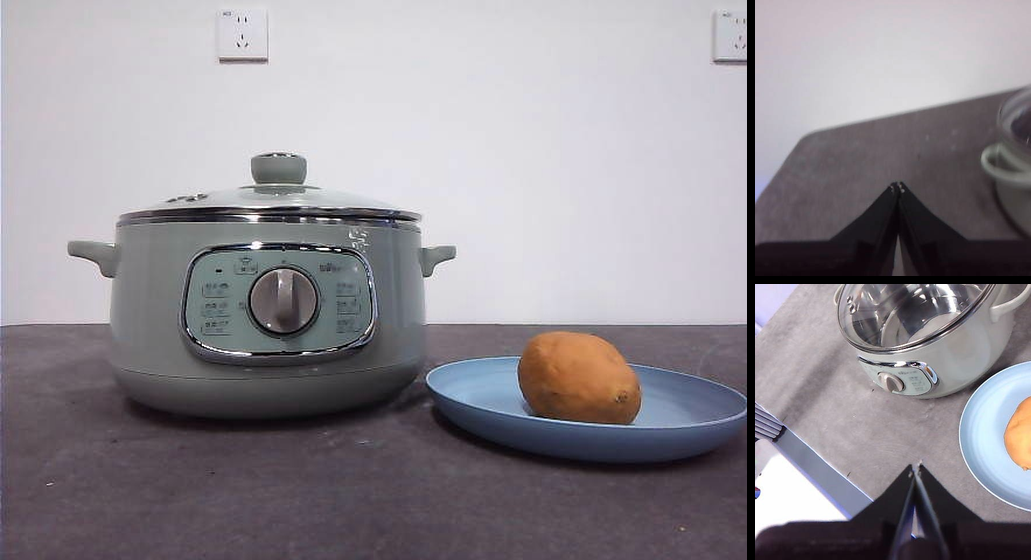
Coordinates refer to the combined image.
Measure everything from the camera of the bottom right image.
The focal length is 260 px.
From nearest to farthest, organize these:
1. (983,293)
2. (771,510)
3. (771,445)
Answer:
(983,293), (771,510), (771,445)

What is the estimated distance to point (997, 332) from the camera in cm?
32.9

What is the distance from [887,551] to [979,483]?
0.303 m

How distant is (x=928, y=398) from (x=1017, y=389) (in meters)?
0.139

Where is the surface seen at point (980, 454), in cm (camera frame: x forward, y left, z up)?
(34.6, -11.9, -4.5)

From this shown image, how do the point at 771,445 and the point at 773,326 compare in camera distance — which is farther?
the point at 773,326

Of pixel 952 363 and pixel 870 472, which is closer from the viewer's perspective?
pixel 952 363

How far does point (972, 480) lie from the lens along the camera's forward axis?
0.344 m

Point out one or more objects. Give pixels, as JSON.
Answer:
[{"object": "blue strip", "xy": [802, 457]}]

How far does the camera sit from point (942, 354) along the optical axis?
31.3 centimetres

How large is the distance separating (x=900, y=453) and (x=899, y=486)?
30.9 centimetres

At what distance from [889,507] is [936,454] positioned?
11.96 inches

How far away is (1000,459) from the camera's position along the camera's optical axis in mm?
333

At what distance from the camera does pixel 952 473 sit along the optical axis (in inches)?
14.19

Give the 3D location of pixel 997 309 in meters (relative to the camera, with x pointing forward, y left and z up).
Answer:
(0.293, -0.121, 0.131)

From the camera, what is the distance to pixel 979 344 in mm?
322

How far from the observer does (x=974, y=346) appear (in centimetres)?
31.9

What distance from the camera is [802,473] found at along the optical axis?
18.61 inches
